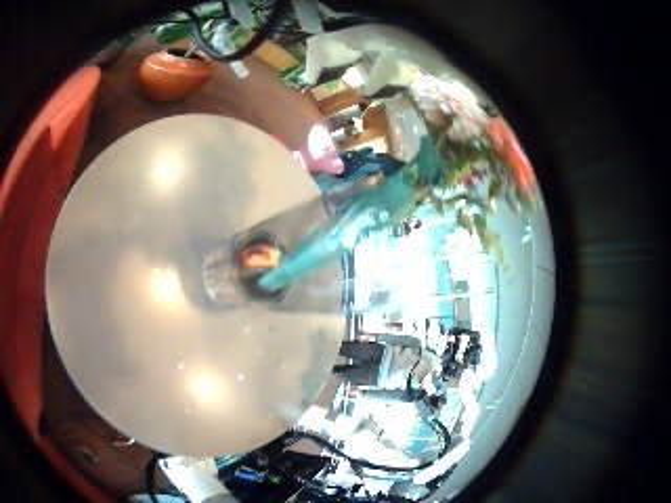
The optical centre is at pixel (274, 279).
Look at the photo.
Between the spot at pixel (374,281) and the spot at pixel (311,380), the one that lies farther from the camera is the spot at pixel (311,380).
The distance between the camera and the spot at pixel (401,294) comes out to 80 mm.
The spot at pixel (273,290) is at a depth of 141 mm.
From where the picture was taken, the spot at pixel (183,382) is about 190 mm away.
Of the pair the spot at pixel (267,254) and the spot at pixel (344,286), the one farther out is the spot at pixel (267,254).
The spot at pixel (374,281) and the spot at pixel (311,380) sit about 485 mm from each other.
The straight-line distance between the spot at pixel (273,290) and the spot at pixel (183,382) is 207 mm.
